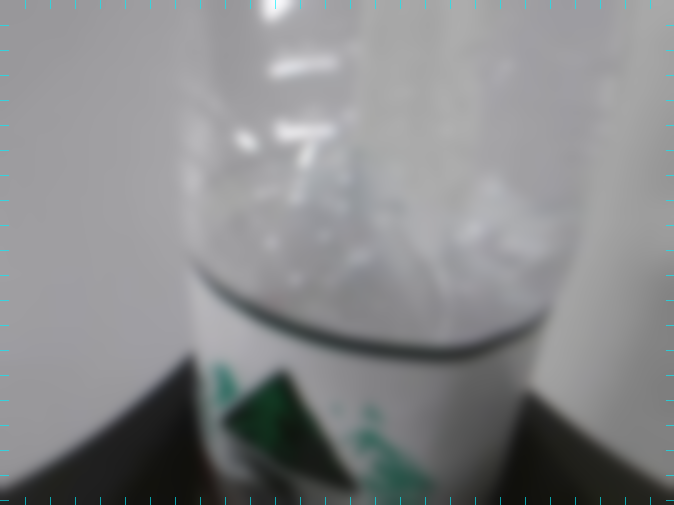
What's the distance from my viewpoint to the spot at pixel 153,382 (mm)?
about 310 millimeters
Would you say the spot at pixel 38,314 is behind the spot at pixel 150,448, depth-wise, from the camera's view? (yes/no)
yes
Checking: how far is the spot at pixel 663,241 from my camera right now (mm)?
about 211 millimeters
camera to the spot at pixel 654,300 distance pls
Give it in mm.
about 216 millimeters
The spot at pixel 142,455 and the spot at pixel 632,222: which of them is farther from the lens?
the spot at pixel 632,222
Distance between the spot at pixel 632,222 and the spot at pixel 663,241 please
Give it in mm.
about 19 millimeters
